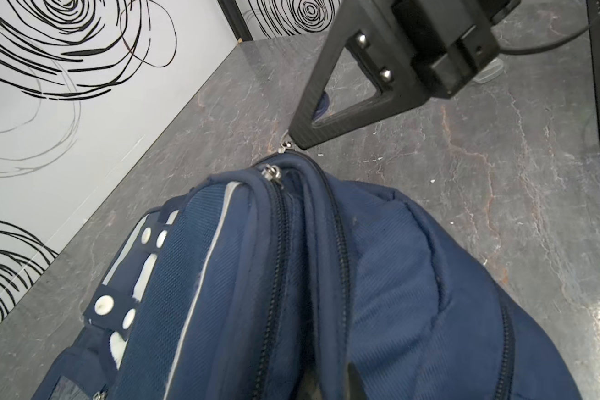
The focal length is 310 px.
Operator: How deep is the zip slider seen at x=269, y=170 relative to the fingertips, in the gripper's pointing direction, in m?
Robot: approx. 0.056 m
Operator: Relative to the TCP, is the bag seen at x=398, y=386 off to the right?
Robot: yes
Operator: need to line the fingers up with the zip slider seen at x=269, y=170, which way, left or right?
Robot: left
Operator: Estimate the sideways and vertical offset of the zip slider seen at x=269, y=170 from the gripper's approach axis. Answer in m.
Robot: left: 0.024 m, then up: 0.042 m
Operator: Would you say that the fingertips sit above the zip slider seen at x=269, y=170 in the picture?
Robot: no
